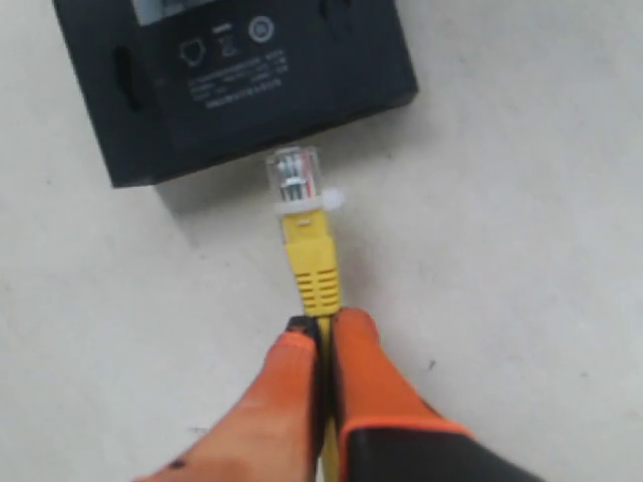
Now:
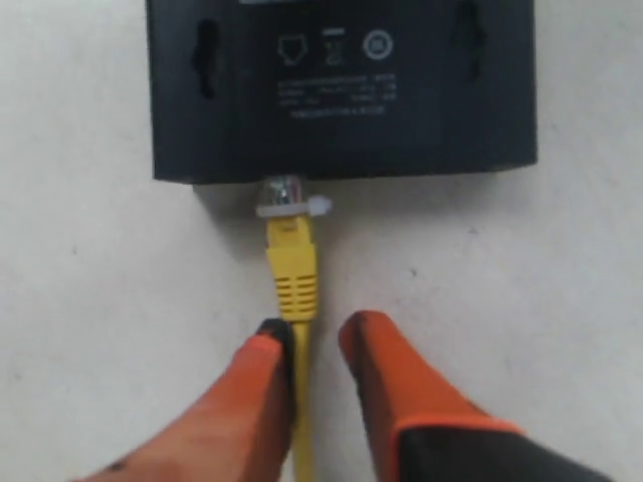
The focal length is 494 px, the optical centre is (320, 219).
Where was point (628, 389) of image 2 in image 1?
[530, 296]
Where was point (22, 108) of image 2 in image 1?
out of view
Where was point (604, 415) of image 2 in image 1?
[508, 319]
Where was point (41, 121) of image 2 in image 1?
[14, 66]
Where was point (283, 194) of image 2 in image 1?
moved
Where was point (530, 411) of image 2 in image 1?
[442, 315]
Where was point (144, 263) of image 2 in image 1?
[106, 190]
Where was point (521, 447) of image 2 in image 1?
on the gripper
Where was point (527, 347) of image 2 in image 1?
[440, 260]
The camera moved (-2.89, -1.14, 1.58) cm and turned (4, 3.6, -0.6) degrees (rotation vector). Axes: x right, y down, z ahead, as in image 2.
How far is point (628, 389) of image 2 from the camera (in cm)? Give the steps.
Match in image 1: (530, 296)
Lens distortion: small
Corrected for the turn = (530, 296) rotated by (-4, -3.6, 0.6) degrees = (496, 331)
Parallax in x = 496 - 628 = -132 px
Pixels from centre = 496 - 320 = 176 px
Depth = (focal length × move right - pixels from centre × move ahead) / parallax = (494 × (-2.89) - 176 × 1.58) / (-132) = (-1427.66 - 278.08) / (-132) = -1705.74 / (-132) = 12.9 cm
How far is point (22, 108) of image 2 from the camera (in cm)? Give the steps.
Match in image 1: out of view, so can't triangulate
Depth by eye ≈ 14.0 cm
